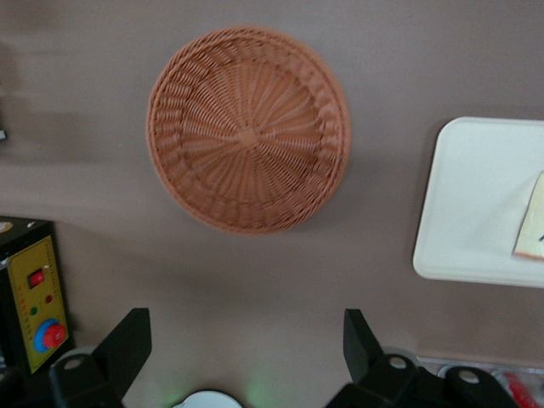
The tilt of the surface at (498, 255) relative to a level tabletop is 1 degree.
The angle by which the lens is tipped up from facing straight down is 19 degrees.
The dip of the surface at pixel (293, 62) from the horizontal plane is 60 degrees.
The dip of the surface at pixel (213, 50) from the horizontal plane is 62 degrees.
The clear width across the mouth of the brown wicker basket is 28 cm.
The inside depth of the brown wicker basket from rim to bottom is 5 cm.
